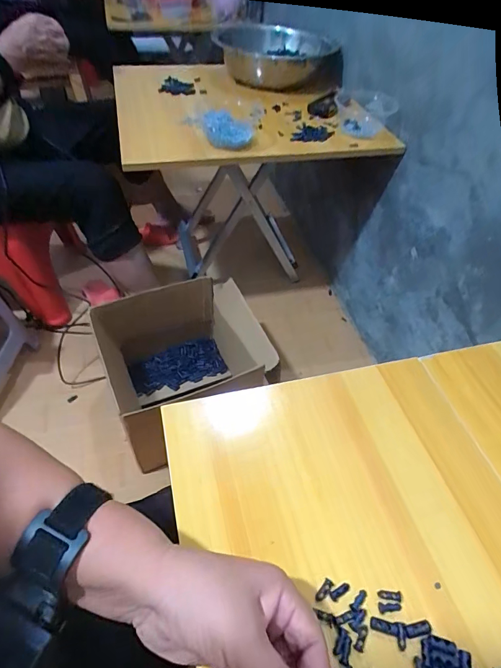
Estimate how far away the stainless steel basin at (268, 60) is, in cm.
109.3
